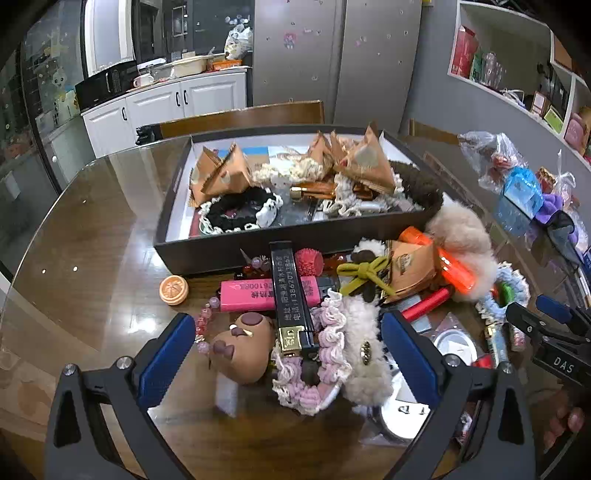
In this image, is the beige fluffy clip located at (364, 350) over 0.2 m away from the camera? Return a boolean. Answer: False
Which one is less deep in the scene, the dark box located at (173, 254) or the pink frilly scrunchie located at (325, 354)? Answer: The pink frilly scrunchie.
For this image, determine the depth of point (178, 402). Answer: ~0.111 m.
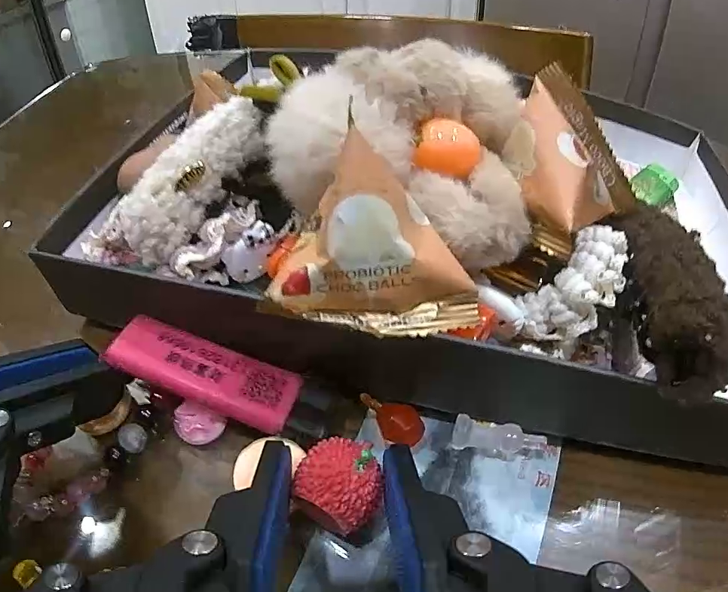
In this image, is the red lychee toy located at (340, 483) over 0.2 m away from the camera? Return a boolean. Answer: False
Which one is less deep in the scene, point (311, 543) or point (396, 503)? Answer: Point (396, 503).
For this image, determine the depth of the black tray located at (494, 373). Answer: ~0.124 m.
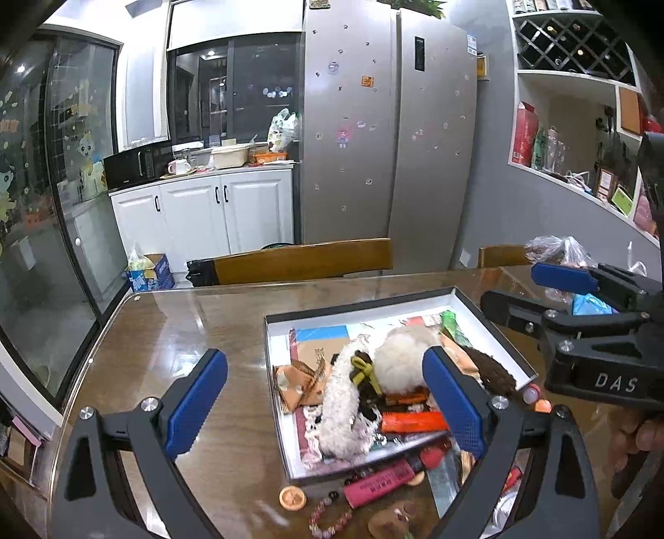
In this image, is the shallow tray located at (361, 305) over 0.8 m away from the camera? Return a boolean. Answer: False
For this image, determine the depth of the cream pompom located at (401, 361). Answer: ~0.203 m.
